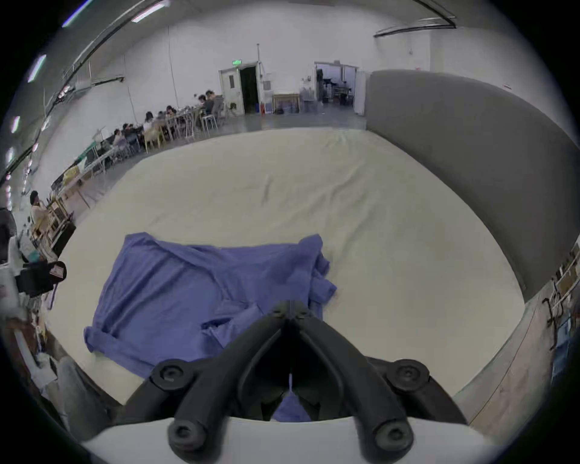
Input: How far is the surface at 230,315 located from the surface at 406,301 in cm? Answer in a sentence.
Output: I'd say 28.4 cm.
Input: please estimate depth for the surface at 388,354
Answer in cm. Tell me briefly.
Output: Maybe 18.8 cm.
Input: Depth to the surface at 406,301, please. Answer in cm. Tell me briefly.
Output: Roughly 24.3 cm.
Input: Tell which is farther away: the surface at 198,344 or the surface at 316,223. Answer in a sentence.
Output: My answer is the surface at 316,223.
